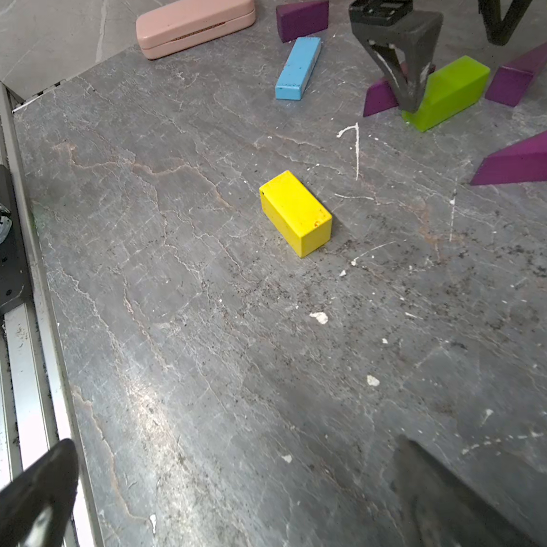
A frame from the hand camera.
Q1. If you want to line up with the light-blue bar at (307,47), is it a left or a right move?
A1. right

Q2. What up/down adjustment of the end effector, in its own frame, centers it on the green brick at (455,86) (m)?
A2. 0.098 up

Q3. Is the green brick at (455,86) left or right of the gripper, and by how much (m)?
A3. 0.180 right

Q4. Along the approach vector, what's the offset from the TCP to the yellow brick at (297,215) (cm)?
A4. 17.2

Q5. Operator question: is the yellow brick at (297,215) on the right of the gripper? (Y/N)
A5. Y

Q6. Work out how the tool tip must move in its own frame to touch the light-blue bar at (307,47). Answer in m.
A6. 0.071 right, 0.139 up and 0.369 forward

